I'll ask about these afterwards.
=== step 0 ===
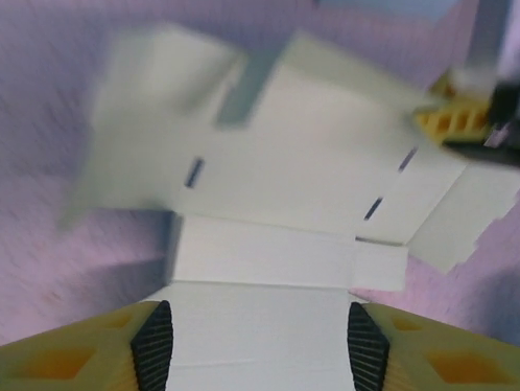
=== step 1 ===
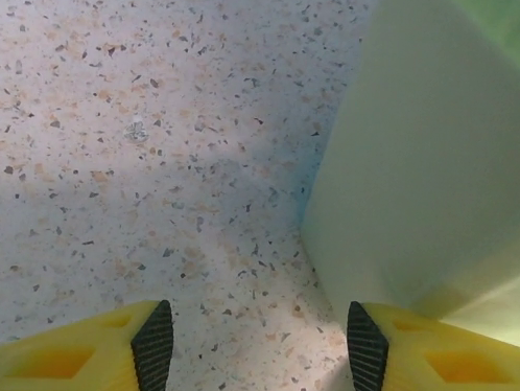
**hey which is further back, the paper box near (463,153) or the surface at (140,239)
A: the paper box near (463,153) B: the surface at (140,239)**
B

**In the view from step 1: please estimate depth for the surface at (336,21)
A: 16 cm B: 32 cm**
A

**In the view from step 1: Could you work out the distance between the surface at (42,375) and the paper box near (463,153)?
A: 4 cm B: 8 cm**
B

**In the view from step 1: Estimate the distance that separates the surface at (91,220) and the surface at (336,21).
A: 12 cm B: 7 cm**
A

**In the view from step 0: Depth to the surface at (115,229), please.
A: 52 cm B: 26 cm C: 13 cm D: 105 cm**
B

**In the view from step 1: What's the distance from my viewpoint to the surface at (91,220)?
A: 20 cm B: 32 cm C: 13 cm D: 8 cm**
C

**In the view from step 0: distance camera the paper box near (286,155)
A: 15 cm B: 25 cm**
B

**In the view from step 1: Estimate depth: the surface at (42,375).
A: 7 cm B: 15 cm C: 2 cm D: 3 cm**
A

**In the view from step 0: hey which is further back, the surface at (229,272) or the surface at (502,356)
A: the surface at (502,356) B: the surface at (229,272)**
B

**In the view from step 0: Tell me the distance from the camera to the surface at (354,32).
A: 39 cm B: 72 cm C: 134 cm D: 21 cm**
A

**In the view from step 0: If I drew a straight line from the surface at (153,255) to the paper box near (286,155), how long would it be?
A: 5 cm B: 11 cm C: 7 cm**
B

